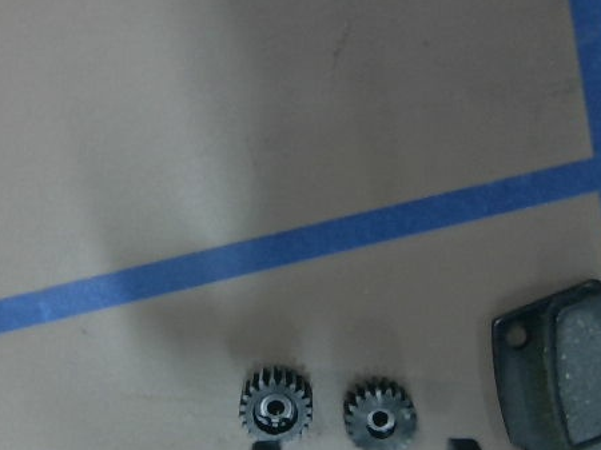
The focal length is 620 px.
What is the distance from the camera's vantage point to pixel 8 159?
0.175 metres

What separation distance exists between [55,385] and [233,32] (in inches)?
4.55

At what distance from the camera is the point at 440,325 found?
18.5 centimetres

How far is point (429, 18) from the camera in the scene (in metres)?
0.172

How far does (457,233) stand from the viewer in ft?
0.594

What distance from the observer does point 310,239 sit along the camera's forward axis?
0.593 feet

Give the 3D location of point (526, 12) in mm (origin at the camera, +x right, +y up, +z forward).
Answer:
(62, 58, 172)

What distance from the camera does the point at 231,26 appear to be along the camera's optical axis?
171 millimetres

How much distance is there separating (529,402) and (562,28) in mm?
109

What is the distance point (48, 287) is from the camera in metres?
0.181

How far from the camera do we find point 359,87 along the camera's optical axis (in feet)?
0.572

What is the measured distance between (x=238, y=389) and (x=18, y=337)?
6.7 cm

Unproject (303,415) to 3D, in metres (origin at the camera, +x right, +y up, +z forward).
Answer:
(0.001, -0.056, 0.179)

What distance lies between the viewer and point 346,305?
0.184m

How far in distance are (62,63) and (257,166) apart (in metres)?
0.059

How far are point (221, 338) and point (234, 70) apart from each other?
78 millimetres

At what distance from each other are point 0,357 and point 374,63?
0.138 metres

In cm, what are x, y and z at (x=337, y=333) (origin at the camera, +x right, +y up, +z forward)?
(1.1, -3.3, 18.5)
